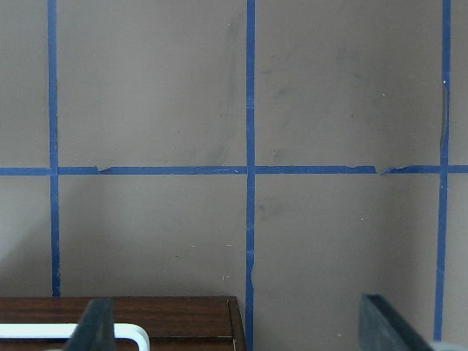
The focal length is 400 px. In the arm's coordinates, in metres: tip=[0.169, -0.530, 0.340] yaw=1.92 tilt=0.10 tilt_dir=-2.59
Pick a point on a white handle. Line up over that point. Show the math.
White handle: pixel (129, 331)
Spot straight below the gripper: (220, 204)
Offset right in the image ≈ -0.084 m
Offset up in the image ≈ -0.092 m
Image right, in the arm's axes = (cos(yaw), sin(yaw)) = (cos(1.92), sin(1.92)) = (-0.342, 0.940)
Image up, in the arm's axes = (-sin(yaw), cos(yaw)) = (-0.940, -0.342)
Move = offset right × image right + offset up × image up = -0.084 × (-0.342, 0.940) + (-0.092) × (-0.940, -0.342) = (0.115, -0.047) m
New position = tip + move = (0.169, -0.530) + (0.115, -0.047) = (0.284, -0.577) m
Length of the move = √(0.115² + (-0.047)²) = 0.124 m
Lined up already (within 0.02 m)? 0.124 ≥ 0.02, so no
